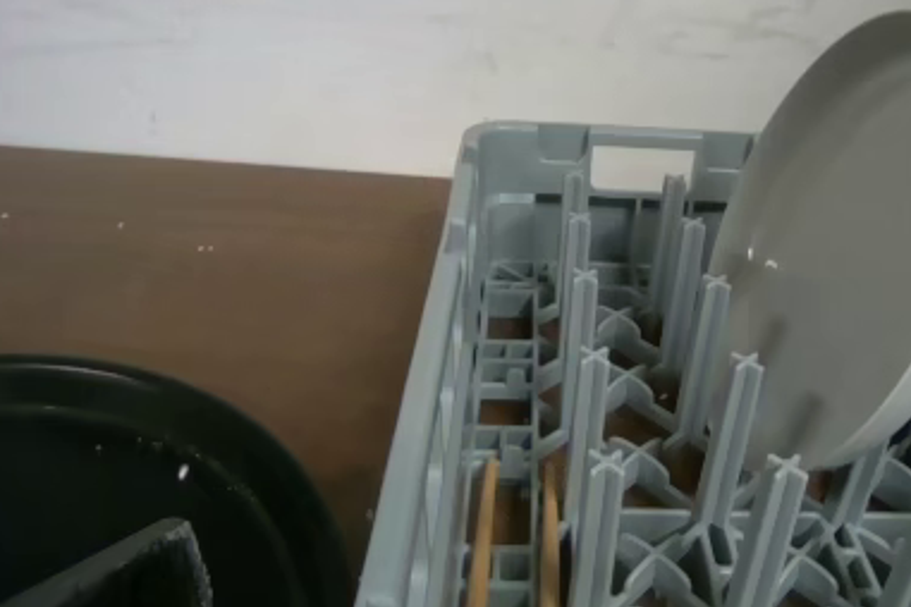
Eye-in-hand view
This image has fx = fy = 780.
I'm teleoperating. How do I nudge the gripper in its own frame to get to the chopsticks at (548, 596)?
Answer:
left 8 mm, down 141 mm, forward 128 mm
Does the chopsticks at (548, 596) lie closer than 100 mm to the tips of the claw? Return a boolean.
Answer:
false
